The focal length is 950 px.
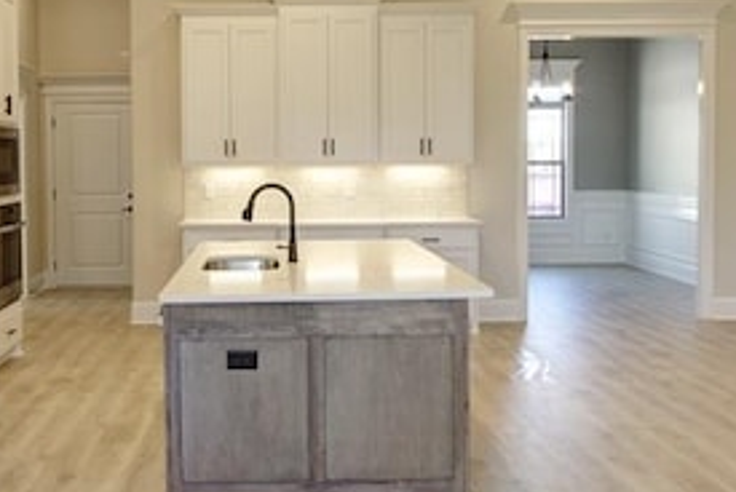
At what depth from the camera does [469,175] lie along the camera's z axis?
8.13 metres

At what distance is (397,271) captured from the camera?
4133 millimetres

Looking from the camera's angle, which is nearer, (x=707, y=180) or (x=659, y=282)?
(x=707, y=180)

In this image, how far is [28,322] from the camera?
8.00 m

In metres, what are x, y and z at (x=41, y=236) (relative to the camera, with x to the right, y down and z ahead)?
(-3.44, -0.09, 9.70)

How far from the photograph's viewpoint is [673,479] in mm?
4447

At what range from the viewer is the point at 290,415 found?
376 cm

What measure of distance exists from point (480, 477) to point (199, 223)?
12.2ft

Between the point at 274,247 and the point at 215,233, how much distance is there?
2.40m

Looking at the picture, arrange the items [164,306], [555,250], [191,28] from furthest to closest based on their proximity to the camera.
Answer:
[555,250]
[191,28]
[164,306]

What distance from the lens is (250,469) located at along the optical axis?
3775 millimetres

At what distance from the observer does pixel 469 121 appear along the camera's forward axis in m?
7.80

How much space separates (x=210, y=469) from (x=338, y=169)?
4452 millimetres

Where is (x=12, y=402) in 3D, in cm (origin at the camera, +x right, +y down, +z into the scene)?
(-210, 93, 546)

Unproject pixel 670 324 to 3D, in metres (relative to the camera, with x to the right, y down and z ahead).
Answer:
(2.39, 0.62, 8.21)

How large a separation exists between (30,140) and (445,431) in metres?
6.86

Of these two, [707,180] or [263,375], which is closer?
[263,375]

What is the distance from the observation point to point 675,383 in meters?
6.22

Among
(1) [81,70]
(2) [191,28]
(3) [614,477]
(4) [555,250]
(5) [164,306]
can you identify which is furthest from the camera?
(4) [555,250]

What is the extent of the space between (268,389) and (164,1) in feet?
15.8

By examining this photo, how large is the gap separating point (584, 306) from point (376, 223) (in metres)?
2.51

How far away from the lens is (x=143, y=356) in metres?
6.74

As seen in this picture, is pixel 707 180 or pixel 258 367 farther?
pixel 707 180
